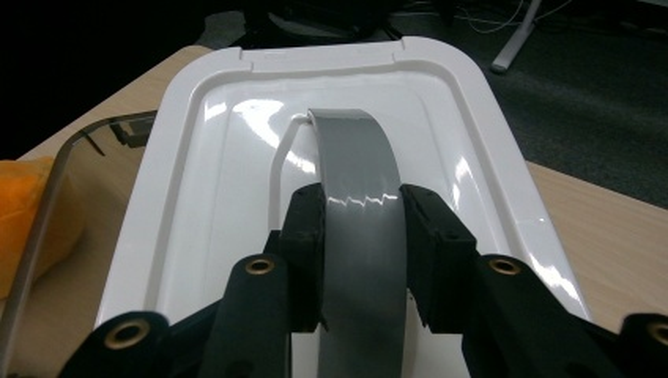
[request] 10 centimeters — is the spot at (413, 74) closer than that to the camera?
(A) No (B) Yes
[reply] A
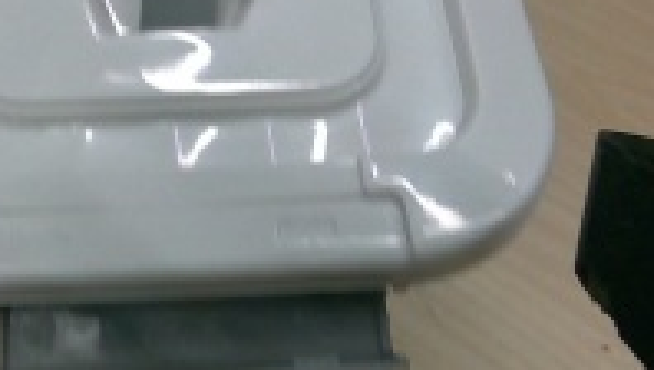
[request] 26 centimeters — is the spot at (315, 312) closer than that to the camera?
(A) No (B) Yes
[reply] B
